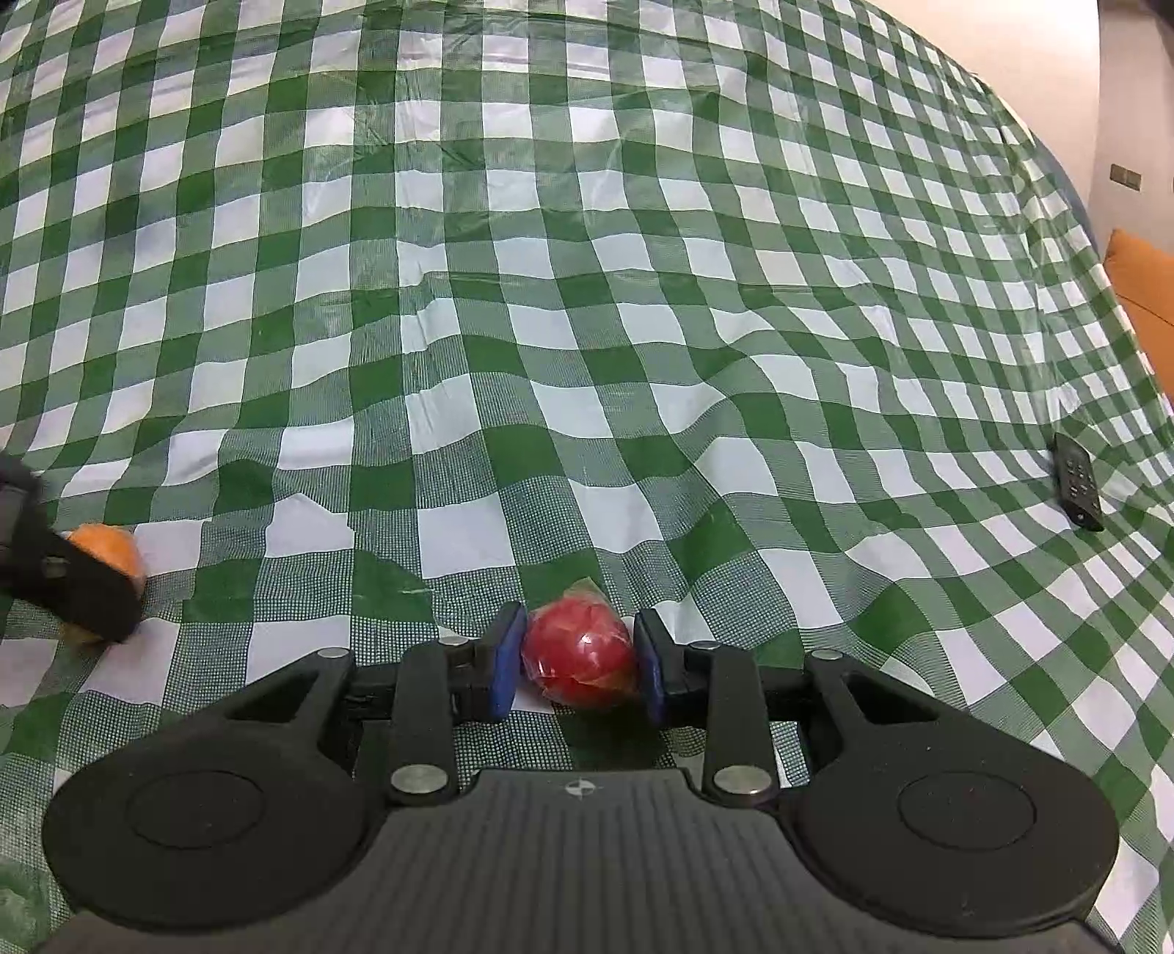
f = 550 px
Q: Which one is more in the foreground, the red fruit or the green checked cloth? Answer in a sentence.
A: The red fruit is closer.
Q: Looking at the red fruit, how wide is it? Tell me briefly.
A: Roughly 2.5 centimetres.
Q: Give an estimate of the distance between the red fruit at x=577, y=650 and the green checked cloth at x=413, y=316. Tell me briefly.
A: Just about 21.4 centimetres.
